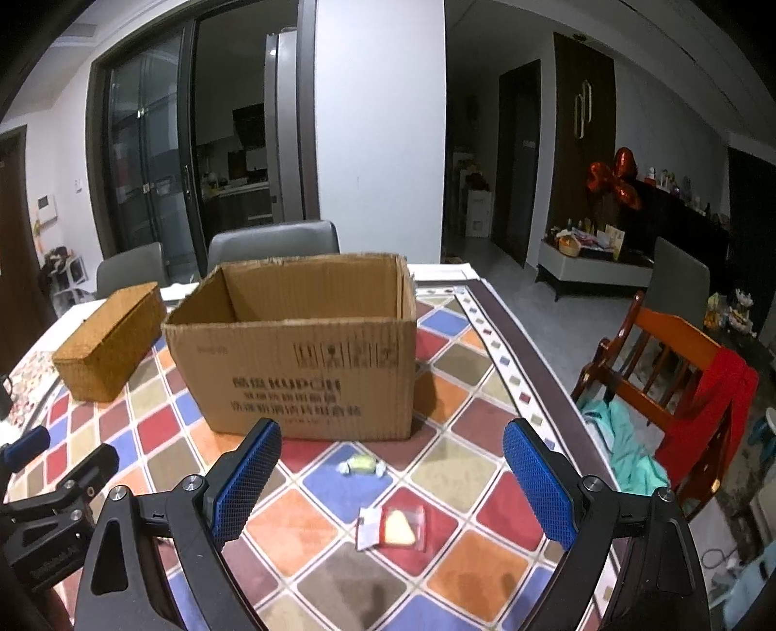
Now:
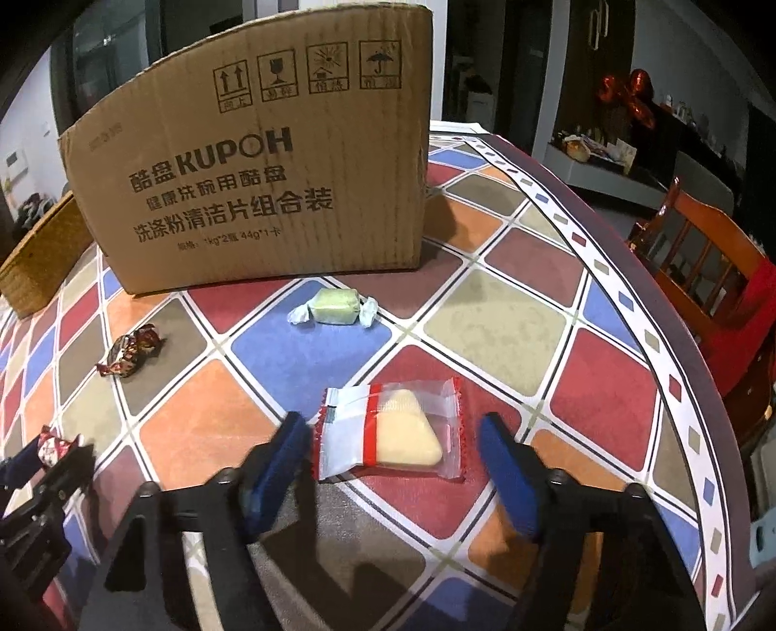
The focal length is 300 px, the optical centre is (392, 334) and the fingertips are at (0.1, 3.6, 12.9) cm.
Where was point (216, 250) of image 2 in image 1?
[289, 424]
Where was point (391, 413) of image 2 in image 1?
[392, 521]
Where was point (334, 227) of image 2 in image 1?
[361, 423]
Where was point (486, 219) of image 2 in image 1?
[458, 391]
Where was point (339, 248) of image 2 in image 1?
[364, 431]
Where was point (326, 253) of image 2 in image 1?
[356, 432]
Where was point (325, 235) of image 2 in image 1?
[356, 425]
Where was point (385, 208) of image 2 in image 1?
[390, 416]
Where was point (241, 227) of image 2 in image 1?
[307, 418]
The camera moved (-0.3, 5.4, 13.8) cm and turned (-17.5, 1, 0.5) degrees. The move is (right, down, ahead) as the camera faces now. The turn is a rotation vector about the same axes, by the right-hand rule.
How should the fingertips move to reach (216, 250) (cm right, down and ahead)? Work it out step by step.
In image 1: (289, 424)
Lens distortion: too large to triangulate
Estimated depth ≈ 15.0 cm
Right of the camera ≈ -10.4 cm
Down from the camera ≈ -5.0 cm
Offset = (right, down, depth) − fingertips = (-10.4, -5.0, 15.0) − (0.1, 3.6, 12.9) = (-10.5, -8.6, 2.1) cm
Would closing now pinch that exact spot? no
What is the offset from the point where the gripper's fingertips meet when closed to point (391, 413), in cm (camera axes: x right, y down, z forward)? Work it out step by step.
In image 1: (392, 521)
Lens distortion: too large to triangulate
Estimated depth ≈ 11.2 cm
Right of the camera = (x − centre x) × depth ÷ focal length = (391 − 392) × 11.2 ÷ 300 = 0.0 cm
Down from the camera = (y − centre y) × depth ÷ focal length = (413 − 334) × 11.2 ÷ 300 = 2.9 cm
Offset = (right, down, depth) − fingertips = (0.0, 2.9, 11.2) − (0.1, 3.6, 12.9) = (-0.1, -0.7, -1.7) cm
Would closing now pinch that exact spot? maybe
